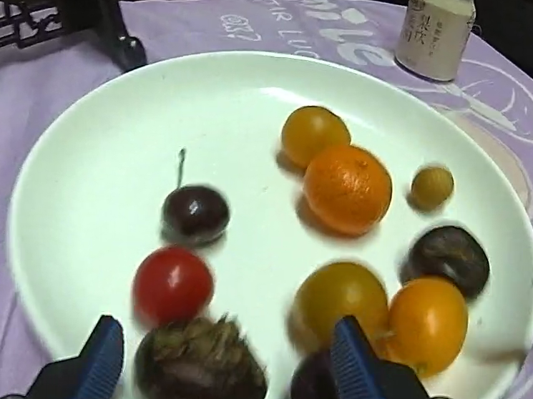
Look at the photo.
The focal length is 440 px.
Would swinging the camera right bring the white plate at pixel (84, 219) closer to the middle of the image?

no

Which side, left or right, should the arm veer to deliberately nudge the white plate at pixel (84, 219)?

left

